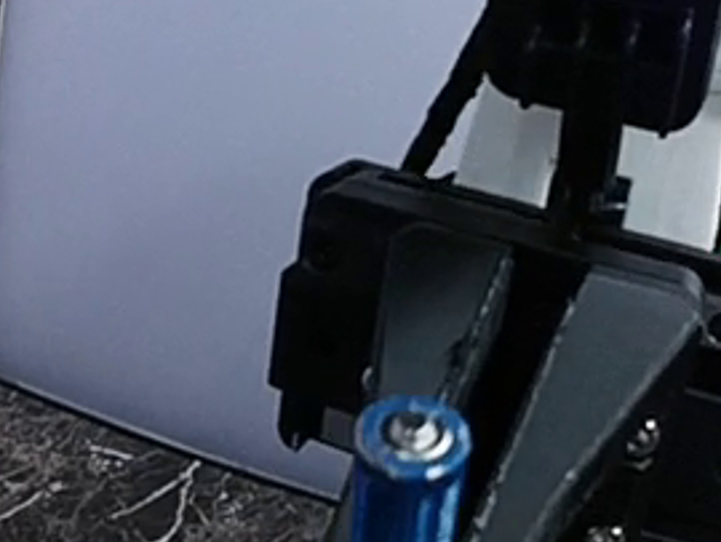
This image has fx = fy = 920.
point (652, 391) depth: 127 mm
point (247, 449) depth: 861 mm
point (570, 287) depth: 149 mm
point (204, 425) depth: 866 mm
